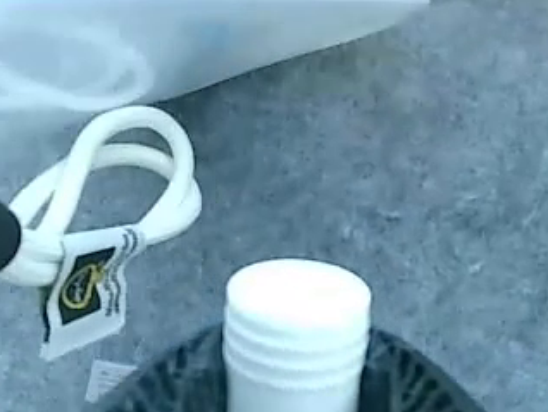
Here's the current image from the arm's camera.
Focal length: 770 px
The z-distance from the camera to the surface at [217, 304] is 29.6 centimeters.
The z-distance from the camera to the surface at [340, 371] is 11.4 centimeters.
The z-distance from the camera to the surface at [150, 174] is 31.9 centimeters.
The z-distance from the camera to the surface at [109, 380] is 30.7 centimeters.
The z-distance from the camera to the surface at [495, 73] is 27.3 centimeters.
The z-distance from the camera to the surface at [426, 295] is 26.6 centimeters.
